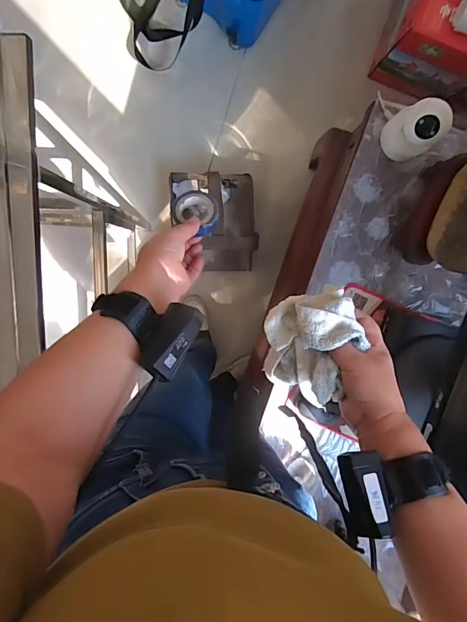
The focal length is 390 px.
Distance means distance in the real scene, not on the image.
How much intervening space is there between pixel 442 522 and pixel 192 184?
3.372ft

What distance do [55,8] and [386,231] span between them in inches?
47.09

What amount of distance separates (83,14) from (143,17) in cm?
25.0

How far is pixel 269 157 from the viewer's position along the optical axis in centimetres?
114.8

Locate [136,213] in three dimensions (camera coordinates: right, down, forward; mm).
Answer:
(-285, -287, 1164)

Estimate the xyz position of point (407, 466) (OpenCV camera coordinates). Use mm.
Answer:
(154, 138, 350)

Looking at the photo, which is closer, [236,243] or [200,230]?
[200,230]

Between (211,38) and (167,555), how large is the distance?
1.216m

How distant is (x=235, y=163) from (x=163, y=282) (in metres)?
0.860

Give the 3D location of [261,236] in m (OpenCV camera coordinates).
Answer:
(0.085, -0.229, 1.205)

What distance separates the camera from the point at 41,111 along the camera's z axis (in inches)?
42.59

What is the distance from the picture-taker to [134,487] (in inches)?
14.88

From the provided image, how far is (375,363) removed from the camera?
401 millimetres

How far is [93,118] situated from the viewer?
3.719 feet

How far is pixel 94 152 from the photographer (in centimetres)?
112.9

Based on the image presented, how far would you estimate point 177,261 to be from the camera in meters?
0.438

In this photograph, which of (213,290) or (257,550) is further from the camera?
(213,290)

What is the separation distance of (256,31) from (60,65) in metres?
0.551

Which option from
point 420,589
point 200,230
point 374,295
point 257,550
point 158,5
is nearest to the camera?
point 257,550

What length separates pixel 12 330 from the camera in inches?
16.91

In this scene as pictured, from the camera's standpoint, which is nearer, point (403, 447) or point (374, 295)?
point (403, 447)

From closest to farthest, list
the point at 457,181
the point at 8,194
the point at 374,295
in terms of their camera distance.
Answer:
1. the point at 8,194
2. the point at 457,181
3. the point at 374,295

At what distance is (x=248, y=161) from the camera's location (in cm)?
115.6
